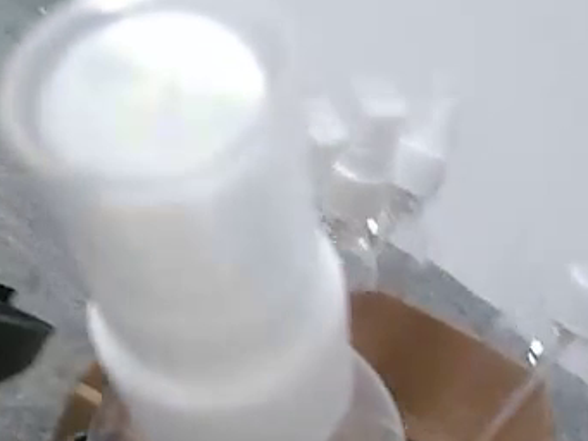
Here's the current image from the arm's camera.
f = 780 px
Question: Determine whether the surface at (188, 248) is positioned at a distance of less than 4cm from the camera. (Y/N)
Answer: N

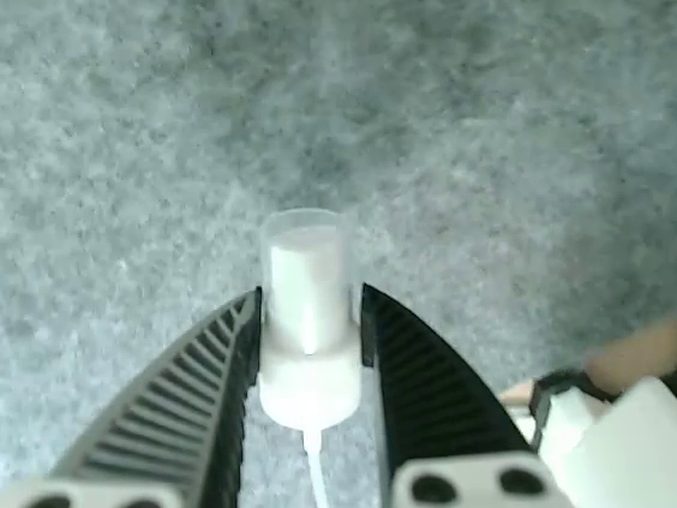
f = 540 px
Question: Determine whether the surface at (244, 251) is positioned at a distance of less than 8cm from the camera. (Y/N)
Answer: N

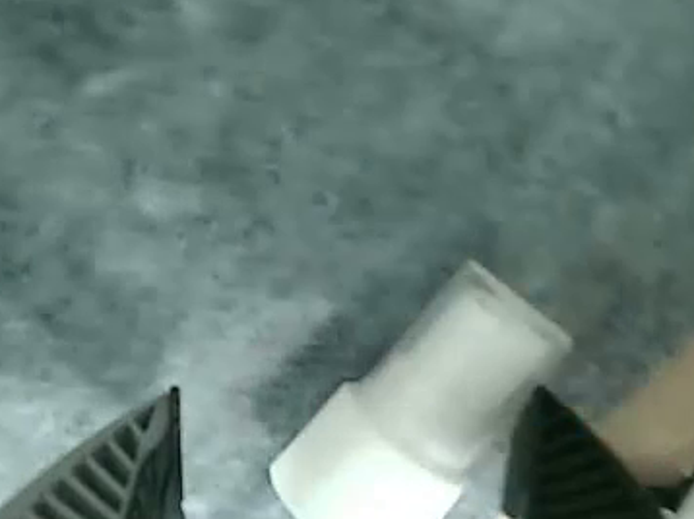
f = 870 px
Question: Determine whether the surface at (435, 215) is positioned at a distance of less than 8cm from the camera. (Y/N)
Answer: N

